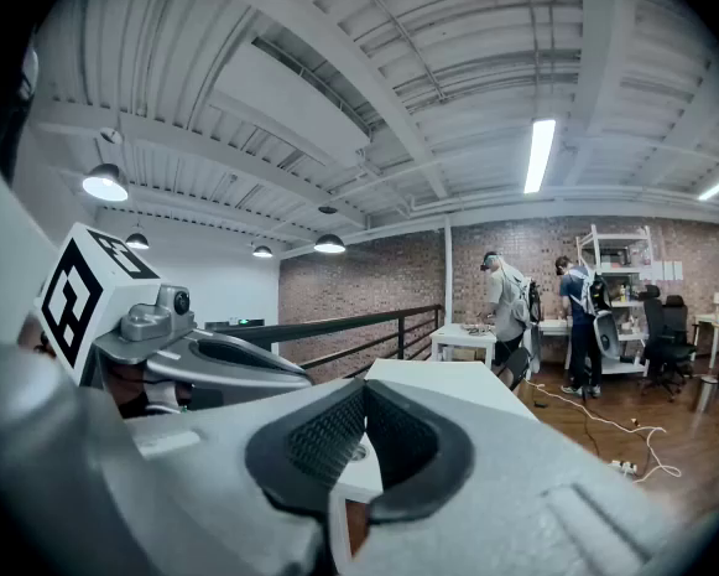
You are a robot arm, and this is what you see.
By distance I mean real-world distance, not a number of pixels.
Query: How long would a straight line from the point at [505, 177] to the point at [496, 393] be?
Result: Close to 3.07 m.
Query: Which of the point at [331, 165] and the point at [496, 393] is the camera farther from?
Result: That's the point at [331, 165].
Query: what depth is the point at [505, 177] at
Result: Looks like 2.11 m.
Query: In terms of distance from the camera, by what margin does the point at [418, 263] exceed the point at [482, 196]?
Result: 1.04 m more distance.
